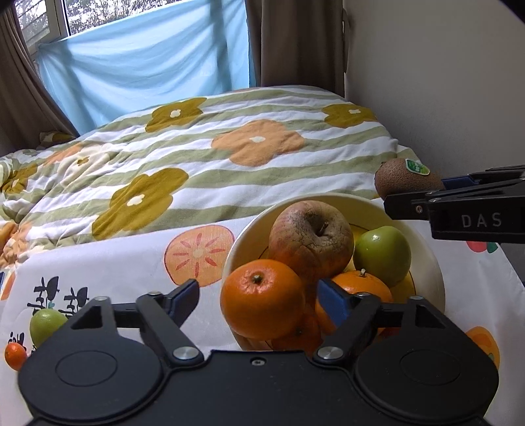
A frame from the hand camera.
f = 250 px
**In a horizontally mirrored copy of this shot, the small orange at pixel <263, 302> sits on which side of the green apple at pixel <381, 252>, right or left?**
right

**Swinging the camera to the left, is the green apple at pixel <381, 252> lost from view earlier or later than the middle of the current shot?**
earlier

